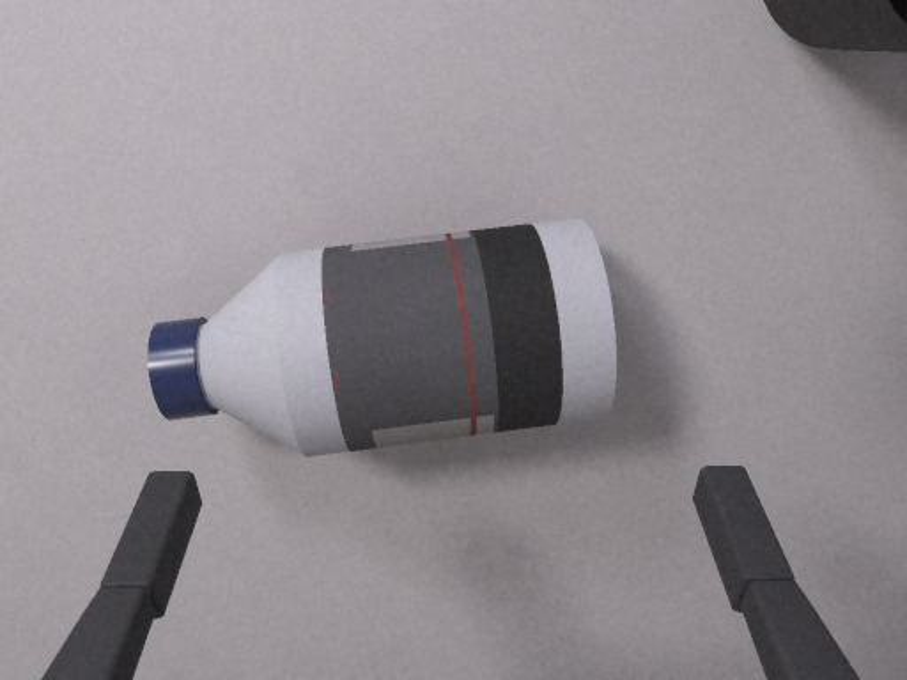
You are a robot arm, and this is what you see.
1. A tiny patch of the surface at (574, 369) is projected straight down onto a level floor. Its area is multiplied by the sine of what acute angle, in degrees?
86
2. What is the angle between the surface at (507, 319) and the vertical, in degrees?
64
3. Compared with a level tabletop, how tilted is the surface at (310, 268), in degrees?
72
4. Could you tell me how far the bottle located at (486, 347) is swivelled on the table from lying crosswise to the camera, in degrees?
6
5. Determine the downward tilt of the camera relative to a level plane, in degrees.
69
